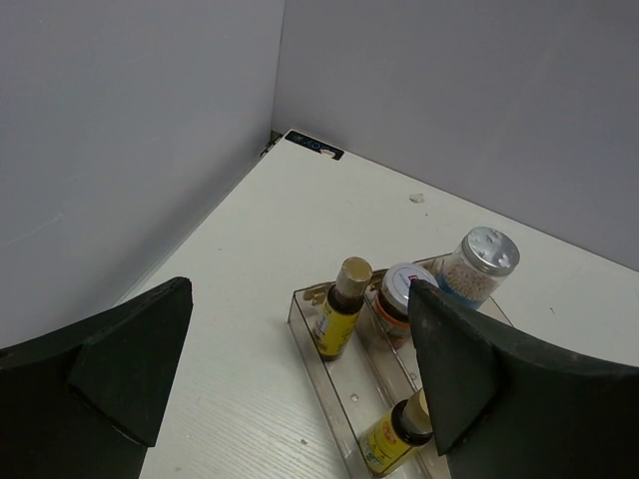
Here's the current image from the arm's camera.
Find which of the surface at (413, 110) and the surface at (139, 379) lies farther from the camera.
The surface at (413, 110)
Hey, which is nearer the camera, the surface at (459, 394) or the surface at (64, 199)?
The surface at (459, 394)
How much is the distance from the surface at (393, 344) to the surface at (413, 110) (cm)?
38.1 cm
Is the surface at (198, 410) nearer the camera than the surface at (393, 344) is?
Yep
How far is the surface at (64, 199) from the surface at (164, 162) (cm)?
14.4 cm
